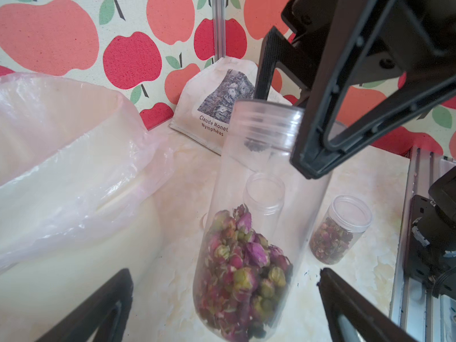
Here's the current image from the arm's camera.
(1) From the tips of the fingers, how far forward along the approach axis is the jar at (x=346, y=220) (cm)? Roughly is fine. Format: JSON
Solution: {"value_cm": 15}
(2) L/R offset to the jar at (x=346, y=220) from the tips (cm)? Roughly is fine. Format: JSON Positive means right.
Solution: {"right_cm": 17}
